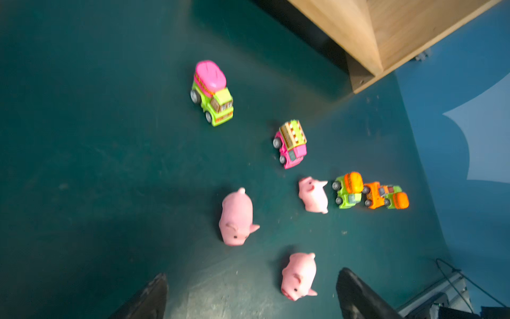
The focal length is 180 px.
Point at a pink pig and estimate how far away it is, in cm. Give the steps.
Position in the image: (236, 221)
Endpoints: (219, 223), (252, 212)
Apparent span = sqrt((252 - 219)^2 + (223 - 212)^2) = 35 px
True span: about 3.2 cm
Distance from the camera = focal length * true span / apparent span = 180 * 3.2 / 35 = 16.5 cm
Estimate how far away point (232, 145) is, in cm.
20.3
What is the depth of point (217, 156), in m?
0.191
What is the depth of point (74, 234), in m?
0.120
